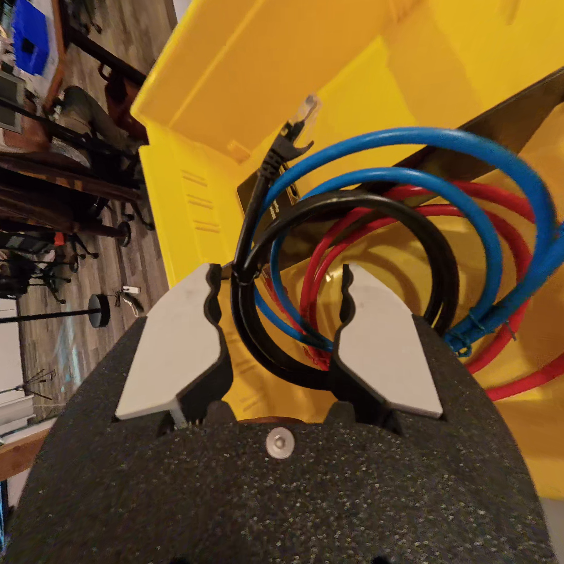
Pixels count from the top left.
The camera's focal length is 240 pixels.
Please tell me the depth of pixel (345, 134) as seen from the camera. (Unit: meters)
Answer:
about 0.191 meters
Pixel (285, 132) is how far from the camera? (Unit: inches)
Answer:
about 4.0 inches
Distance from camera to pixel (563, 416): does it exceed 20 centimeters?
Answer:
nope
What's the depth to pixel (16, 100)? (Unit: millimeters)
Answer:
about 1096 millimeters
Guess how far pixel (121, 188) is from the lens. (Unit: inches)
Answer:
about 61.6 inches
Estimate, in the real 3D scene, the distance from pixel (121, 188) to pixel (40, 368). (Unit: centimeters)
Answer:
about 455.3 centimeters
